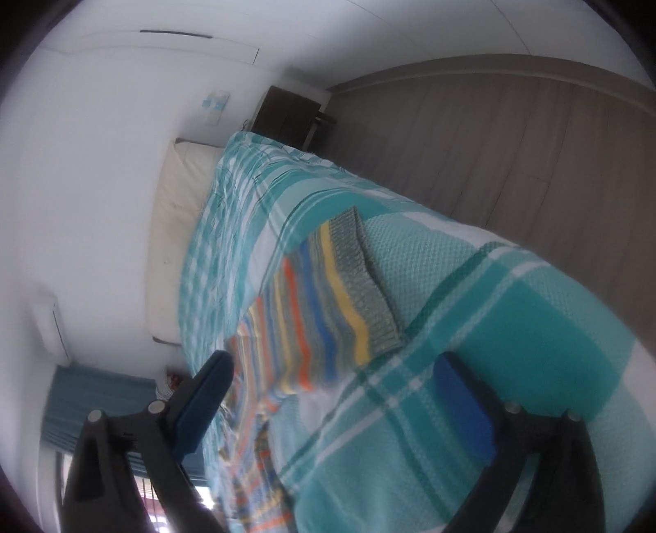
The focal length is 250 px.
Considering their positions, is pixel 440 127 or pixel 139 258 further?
pixel 139 258

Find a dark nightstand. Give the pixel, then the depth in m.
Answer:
(287, 115), 1.189 m

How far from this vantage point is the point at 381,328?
0.128 meters

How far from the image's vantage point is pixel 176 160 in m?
1.215

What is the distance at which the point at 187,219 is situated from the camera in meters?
1.411

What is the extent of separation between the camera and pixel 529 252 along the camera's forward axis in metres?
0.097

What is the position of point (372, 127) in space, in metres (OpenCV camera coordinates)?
(0.200, -0.734, 1.023)

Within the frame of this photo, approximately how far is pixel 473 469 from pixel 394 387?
0.058 m

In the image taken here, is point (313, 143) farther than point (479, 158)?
Yes

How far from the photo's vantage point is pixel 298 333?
18.9 centimetres

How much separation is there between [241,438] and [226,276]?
43.1cm

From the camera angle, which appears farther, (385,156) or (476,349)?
(385,156)

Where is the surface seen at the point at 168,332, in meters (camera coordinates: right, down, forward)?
(-1.386, 0.428, 1.802)

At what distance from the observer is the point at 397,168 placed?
2.837 feet

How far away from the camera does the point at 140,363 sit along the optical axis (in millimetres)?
2025

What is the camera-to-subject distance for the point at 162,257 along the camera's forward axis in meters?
1.475

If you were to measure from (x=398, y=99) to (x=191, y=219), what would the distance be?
1.381 m

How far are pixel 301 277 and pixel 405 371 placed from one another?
0.110m
